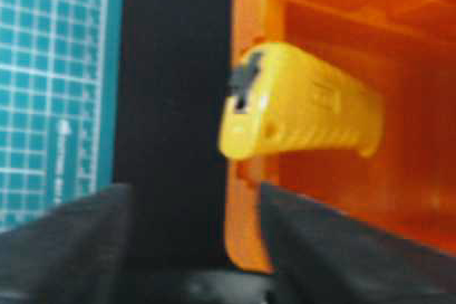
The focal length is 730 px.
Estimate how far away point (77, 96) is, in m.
0.369
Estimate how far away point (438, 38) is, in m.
0.298
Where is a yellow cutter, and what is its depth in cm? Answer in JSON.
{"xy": [301, 113], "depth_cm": 23.0}
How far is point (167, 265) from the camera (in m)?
0.407
